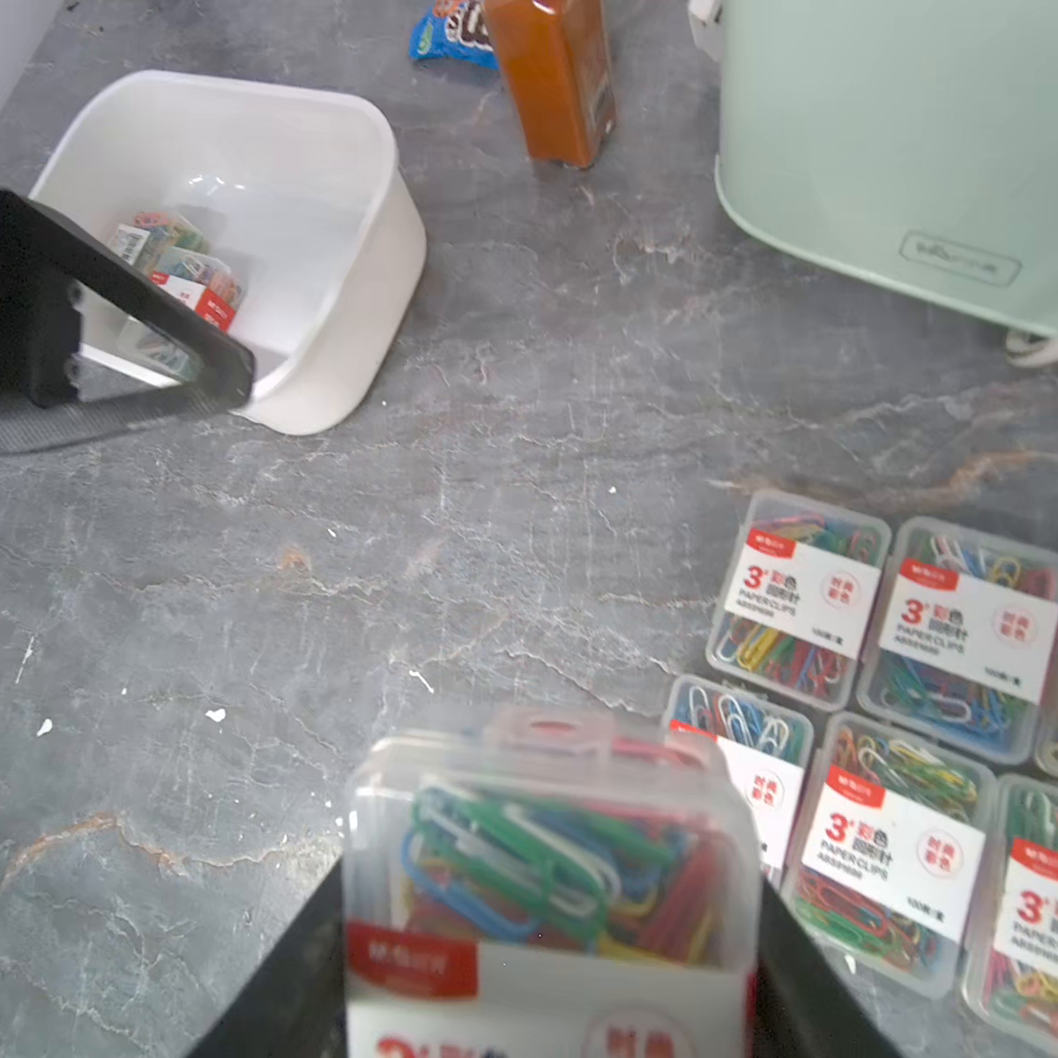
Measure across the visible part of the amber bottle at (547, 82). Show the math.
Actual span ≈ 5.2 cm
Edges: (508, 86), (610, 78)
Apparent span = √((610 - 508)² + (86 - 78)²) = 102 px
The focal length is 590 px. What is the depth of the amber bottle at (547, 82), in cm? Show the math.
Depth = focal length × actual span / apparent span = 590 × 5.2 / 102 = 30.1 cm
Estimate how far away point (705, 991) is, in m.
0.07
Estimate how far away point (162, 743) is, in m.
0.31
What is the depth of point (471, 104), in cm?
36.4
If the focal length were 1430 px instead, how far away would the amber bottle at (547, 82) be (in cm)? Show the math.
Depth = focal length × actual span / apparent span = 1430 × 5.2 / 102 = 72.9 cm
